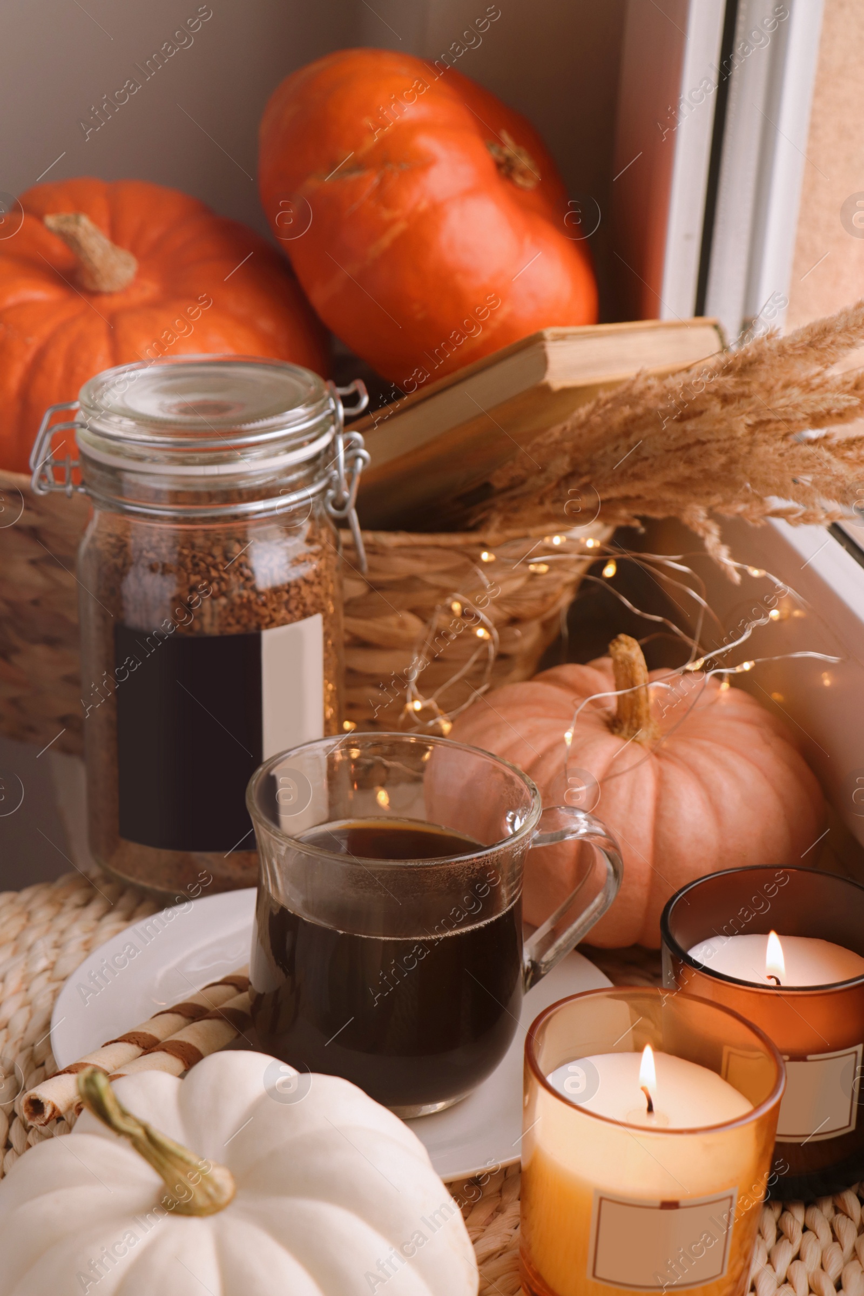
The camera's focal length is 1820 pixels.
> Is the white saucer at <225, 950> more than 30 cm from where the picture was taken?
yes
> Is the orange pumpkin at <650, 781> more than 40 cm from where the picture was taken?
yes
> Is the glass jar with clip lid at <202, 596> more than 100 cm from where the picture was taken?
no
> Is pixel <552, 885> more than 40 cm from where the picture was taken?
yes
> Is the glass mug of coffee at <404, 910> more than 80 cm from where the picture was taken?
no
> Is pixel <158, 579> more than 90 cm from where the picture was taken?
no
